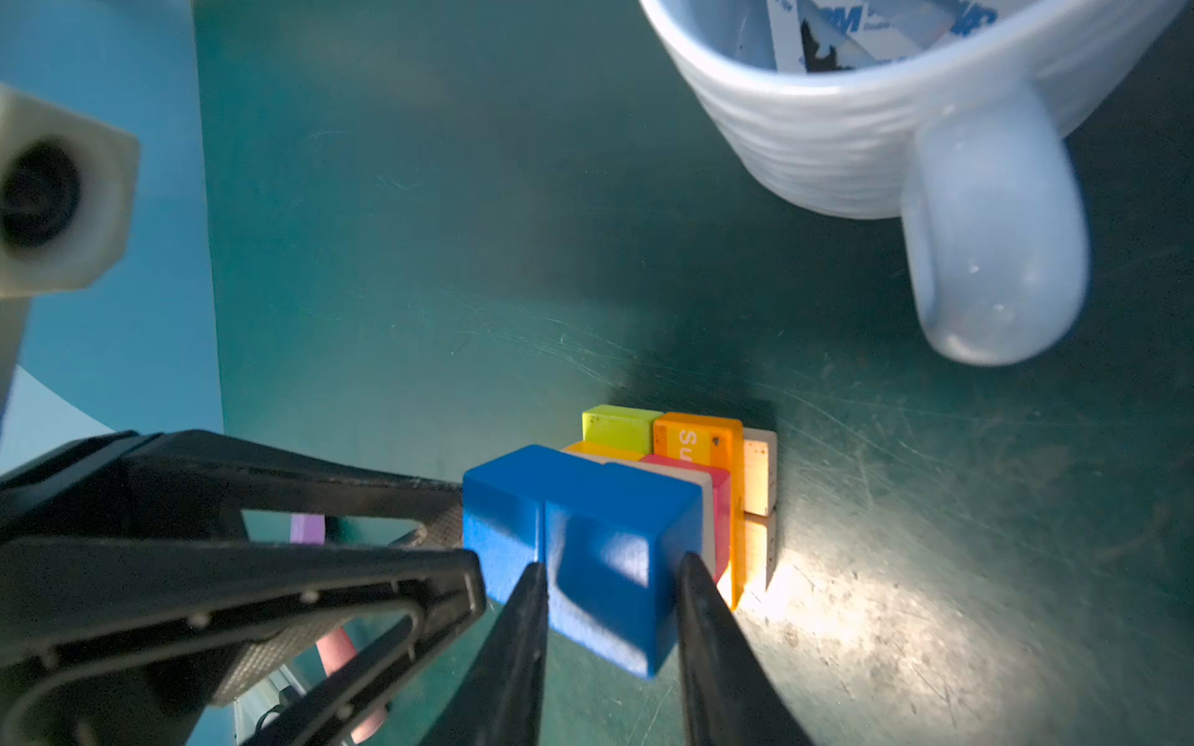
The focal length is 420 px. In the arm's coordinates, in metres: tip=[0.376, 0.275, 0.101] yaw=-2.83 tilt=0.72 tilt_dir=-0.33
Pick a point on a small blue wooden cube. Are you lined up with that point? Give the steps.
Small blue wooden cube: at (619, 519)
Spot straight below the gripper: (596, 581)
Error right in the image: about 0.006 m
Error up in the image: about 0.014 m
Image right, in the arm's axes = (cos(yaw), sin(yaw)) = (cos(-2.83), sin(-2.83)) = (-0.952, -0.307)
Image up, in the arm's axes = (-sin(yaw), cos(yaw)) = (0.307, -0.952)
Move = error right * image right + error up * image up = 0.006 * (-0.952, -0.307) + 0.014 * (0.307, -0.952) = (-0.001, -0.015) m
New position = tip + move = (0.376, 0.275) + (-0.001, -0.015) = (0.375, 0.260) m
Distance to move = sqrt((-0.001)^2 + (-0.015)^2) = 0.015 m
Lined up (within 0.02 m)? 0.015 < 0.02, so yes
